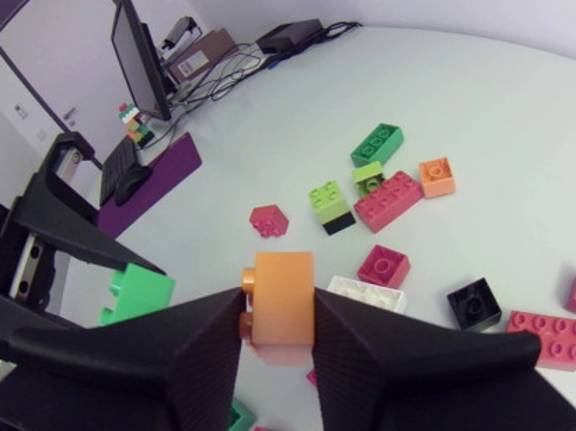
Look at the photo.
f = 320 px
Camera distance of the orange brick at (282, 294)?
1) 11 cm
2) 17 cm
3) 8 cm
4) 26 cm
1
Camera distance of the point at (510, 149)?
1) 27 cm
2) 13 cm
1
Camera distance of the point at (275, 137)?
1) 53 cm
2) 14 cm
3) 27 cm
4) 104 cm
1
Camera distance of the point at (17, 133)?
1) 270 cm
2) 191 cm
2
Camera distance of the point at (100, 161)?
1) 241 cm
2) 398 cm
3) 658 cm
1
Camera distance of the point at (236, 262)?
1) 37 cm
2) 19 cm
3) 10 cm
1
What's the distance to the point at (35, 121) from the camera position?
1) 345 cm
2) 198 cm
2
